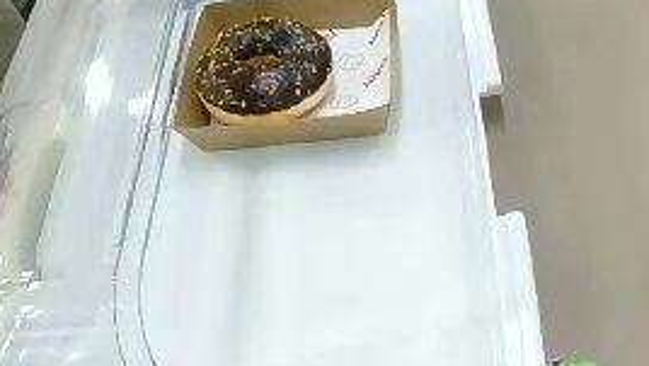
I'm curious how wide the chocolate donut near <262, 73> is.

roughly 0.09 m

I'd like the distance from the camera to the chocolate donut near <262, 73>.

Roughly 0.57 m from the viewpoint.

